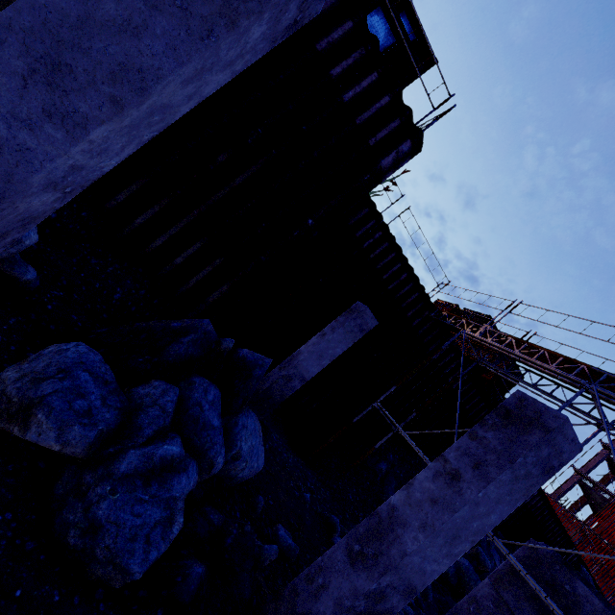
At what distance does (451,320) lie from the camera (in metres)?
11.7

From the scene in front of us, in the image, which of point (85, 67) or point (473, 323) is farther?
point (473, 323)

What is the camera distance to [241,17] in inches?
68.6

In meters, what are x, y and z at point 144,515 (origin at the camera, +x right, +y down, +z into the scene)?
(-1.53, 1.95, 2.88)

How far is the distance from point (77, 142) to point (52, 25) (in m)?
0.54

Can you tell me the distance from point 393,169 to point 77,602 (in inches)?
325

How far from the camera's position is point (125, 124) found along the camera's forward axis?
72.7 inches

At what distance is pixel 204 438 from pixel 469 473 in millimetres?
3198

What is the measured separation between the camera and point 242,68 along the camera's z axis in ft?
7.50

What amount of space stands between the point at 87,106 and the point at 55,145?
278 millimetres

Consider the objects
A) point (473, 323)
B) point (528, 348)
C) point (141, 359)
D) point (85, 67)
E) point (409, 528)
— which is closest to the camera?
point (85, 67)

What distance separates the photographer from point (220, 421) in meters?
4.38

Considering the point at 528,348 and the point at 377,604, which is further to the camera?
the point at 528,348

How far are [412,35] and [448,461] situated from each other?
547 inches

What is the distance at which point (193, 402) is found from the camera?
160 inches

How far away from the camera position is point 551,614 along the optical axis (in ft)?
20.3

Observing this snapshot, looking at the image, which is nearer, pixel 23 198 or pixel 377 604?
pixel 23 198

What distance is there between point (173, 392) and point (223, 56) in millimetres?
3362

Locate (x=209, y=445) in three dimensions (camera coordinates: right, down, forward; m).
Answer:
(-1.28, 1.81, 4.03)

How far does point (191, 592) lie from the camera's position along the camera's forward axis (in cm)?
296

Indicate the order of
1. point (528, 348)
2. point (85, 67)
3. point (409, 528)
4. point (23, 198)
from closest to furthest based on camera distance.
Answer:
point (85, 67), point (23, 198), point (409, 528), point (528, 348)

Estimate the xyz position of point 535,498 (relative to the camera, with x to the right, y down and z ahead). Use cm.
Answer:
(1319, 1102, 1777)

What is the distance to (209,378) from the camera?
16.6 ft
